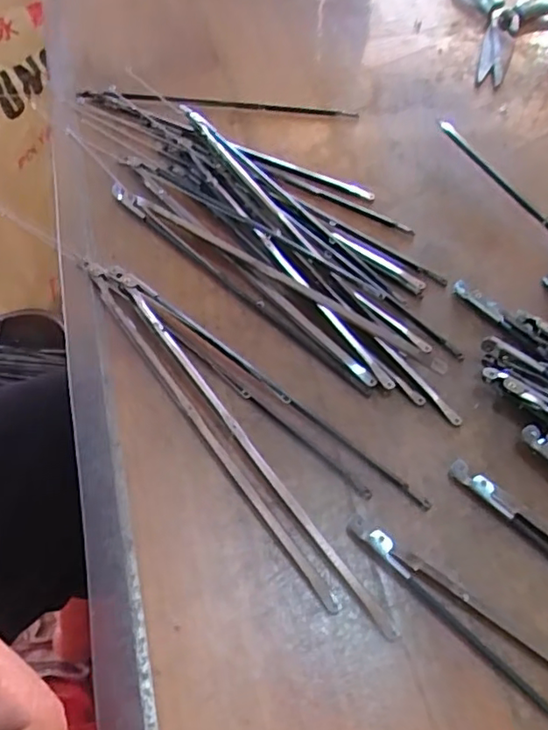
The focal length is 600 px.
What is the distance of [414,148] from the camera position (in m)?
0.352

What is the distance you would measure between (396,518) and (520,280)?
143 millimetres

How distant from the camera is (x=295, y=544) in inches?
8.54

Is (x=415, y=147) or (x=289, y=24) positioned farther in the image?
(x=289, y=24)

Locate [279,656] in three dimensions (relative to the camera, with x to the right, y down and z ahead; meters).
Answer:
(0.002, 0.094, 0.197)

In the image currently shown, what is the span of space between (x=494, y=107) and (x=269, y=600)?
33.1 cm

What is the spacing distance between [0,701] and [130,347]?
0.158m

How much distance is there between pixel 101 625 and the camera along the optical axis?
0.199 m

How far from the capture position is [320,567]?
21.2cm

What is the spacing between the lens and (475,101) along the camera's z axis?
382 mm

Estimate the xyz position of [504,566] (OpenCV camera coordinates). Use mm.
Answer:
(82, 72, 216)

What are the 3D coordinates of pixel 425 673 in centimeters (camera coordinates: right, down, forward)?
(4.9, 9.9, 19.5)

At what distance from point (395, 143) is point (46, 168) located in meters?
0.557

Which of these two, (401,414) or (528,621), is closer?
(528,621)

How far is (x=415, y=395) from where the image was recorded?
252 mm

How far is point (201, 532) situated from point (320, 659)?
5.8cm

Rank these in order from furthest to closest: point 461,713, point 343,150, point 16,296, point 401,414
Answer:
point 16,296 → point 343,150 → point 401,414 → point 461,713

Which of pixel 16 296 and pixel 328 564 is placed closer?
pixel 328 564

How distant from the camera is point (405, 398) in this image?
0.828 ft

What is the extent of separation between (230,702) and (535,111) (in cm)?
37.2

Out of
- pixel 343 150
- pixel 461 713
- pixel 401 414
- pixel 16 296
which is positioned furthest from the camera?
pixel 16 296

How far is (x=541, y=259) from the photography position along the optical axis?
300mm

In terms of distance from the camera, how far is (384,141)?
0.352m
